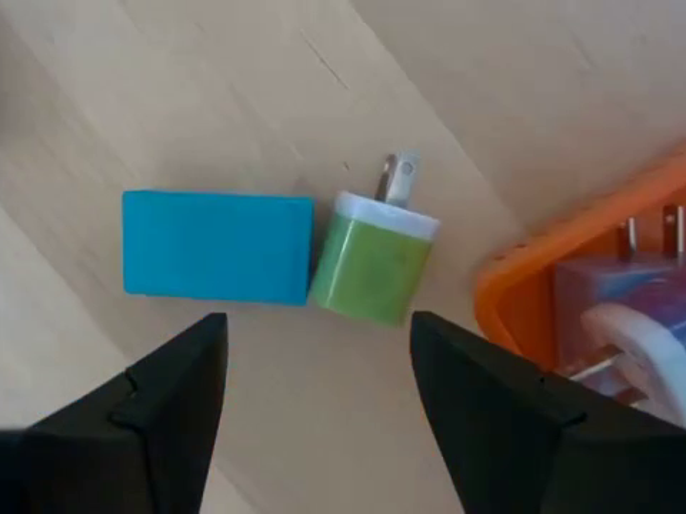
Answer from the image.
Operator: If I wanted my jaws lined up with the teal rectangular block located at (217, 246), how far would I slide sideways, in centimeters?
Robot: left: 3.1 cm
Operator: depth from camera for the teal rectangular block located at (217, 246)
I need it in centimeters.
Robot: 15.0 cm
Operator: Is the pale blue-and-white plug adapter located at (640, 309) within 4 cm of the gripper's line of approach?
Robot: no
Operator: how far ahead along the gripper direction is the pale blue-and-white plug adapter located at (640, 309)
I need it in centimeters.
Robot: 0.6 cm
